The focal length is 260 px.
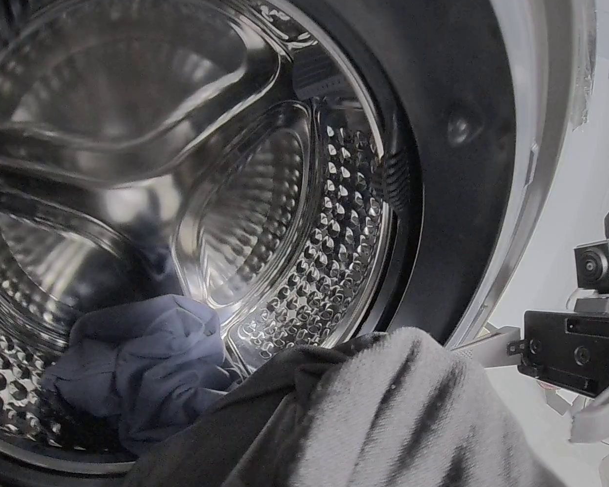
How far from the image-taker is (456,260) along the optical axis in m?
0.126

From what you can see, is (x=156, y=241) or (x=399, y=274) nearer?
(x=399, y=274)

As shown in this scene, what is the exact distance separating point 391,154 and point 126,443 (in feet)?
0.984

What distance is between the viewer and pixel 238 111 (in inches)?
11.47

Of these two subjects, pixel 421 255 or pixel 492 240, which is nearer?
pixel 492 240

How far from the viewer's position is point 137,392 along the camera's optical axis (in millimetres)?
191

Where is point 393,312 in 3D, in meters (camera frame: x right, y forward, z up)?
(0.070, 0.188, -0.054)

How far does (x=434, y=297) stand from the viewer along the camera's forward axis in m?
0.150

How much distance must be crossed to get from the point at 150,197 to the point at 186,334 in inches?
6.21

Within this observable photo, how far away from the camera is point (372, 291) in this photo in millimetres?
208

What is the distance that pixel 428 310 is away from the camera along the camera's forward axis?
156mm

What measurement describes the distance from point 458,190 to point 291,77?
303 mm

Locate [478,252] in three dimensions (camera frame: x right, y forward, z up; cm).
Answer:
(8.6, 11.1, -0.3)

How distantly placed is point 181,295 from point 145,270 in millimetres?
60

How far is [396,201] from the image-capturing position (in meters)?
0.139

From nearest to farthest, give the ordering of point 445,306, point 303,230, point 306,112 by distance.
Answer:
1. point 445,306
2. point 306,112
3. point 303,230

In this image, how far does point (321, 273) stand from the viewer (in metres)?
0.395

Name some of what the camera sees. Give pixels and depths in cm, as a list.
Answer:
- drum [137,112]: 22.2 cm
- dark blue garment [137,365]: 21.4 cm
